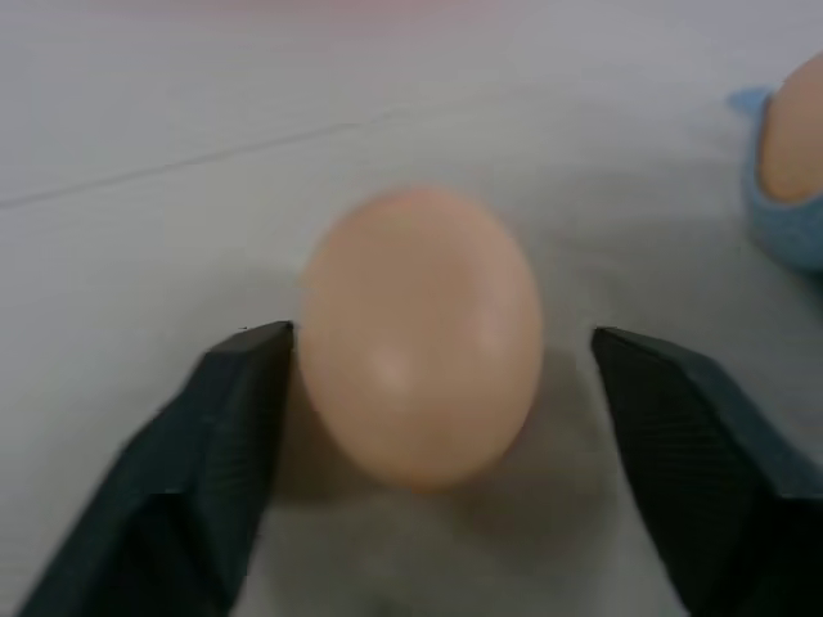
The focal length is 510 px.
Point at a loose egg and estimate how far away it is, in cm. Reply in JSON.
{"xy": [422, 334], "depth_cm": 7.1}
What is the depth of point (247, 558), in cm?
6.8
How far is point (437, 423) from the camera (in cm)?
7.0
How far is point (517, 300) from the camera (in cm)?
7.9
